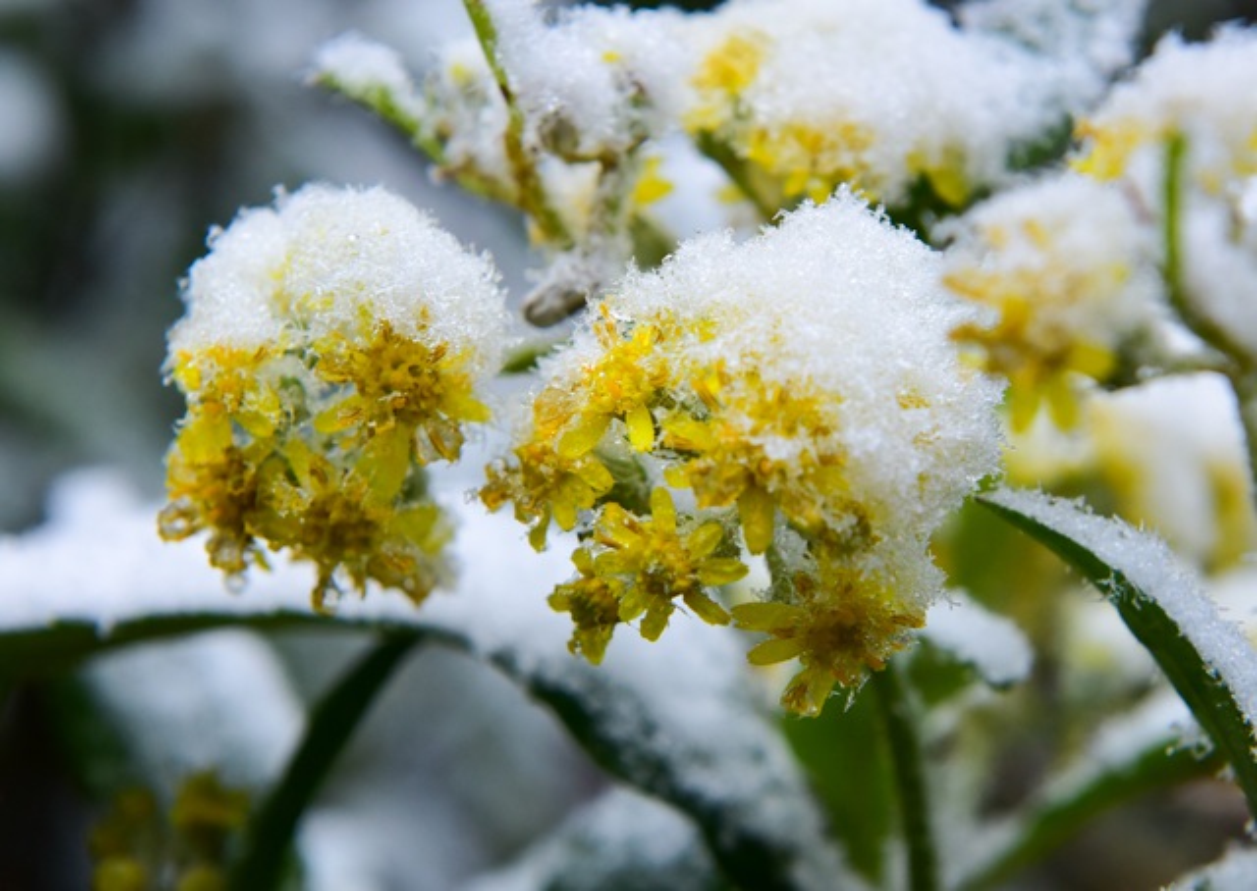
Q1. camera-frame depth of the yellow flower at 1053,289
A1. 0.19 m.

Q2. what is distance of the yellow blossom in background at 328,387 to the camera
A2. 0.18 m.

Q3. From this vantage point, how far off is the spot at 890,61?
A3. 0.19 m.

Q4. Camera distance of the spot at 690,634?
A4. 0.23 m.

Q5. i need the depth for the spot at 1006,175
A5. 0.20 m.

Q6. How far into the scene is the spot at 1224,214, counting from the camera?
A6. 0.19 m.

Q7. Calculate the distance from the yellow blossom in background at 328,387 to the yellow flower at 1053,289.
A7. 0.06 m.

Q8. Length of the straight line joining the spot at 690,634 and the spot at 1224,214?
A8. 0.08 m.

